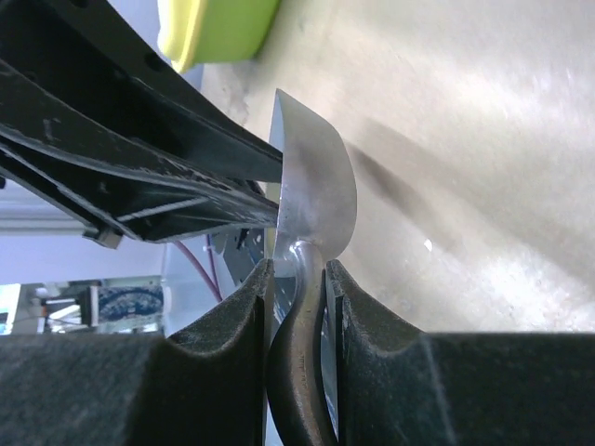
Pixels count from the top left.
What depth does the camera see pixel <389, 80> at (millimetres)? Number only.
249
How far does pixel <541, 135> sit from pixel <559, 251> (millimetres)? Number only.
53
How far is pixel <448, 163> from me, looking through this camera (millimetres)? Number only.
209
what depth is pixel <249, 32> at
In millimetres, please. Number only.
396
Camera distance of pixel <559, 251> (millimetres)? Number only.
160
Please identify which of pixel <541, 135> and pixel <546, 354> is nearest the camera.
pixel <546, 354>
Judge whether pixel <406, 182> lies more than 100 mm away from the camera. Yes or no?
Yes.
